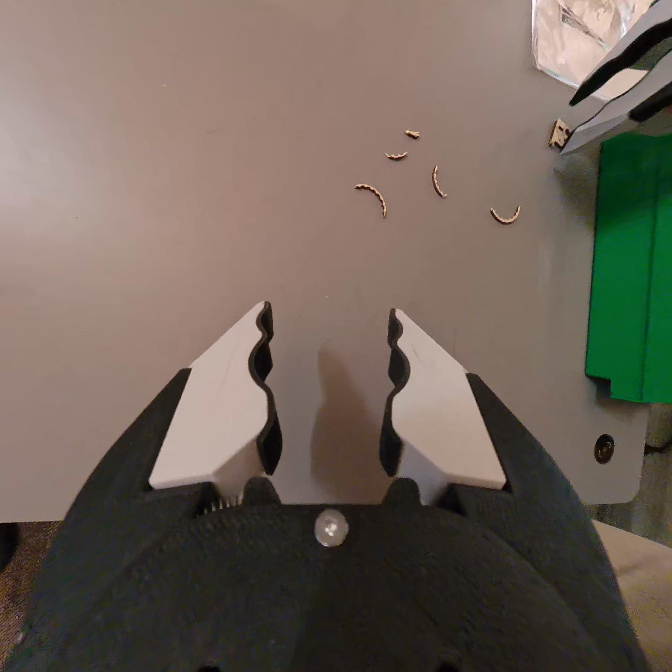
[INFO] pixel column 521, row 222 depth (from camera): 0.279 metres
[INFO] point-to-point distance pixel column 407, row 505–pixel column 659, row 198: 0.381 metres
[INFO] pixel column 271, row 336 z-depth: 0.108 metres
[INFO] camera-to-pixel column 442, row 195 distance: 0.248 metres
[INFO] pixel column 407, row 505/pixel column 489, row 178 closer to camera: Pixel column 407, row 505
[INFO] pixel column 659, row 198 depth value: 0.258 metres
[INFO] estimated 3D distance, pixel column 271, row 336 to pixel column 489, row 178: 0.274 metres
